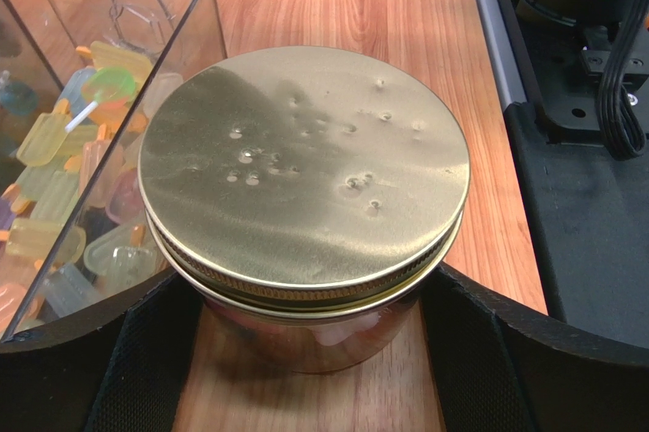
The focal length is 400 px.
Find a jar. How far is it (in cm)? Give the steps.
Location: (304, 165)
Edges: (159, 109), (428, 273)
Size in the image = sqrt((428 - 159)^2 + (273 - 109)^2) = 315 px
Actual size ≈ 7.8 cm
Depth = focal length * actual size / size in the image = 400 * 7.8 / 315 = 9.9 cm
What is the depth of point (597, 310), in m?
0.143
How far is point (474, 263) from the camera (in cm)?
15.5
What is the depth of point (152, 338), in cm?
10.3
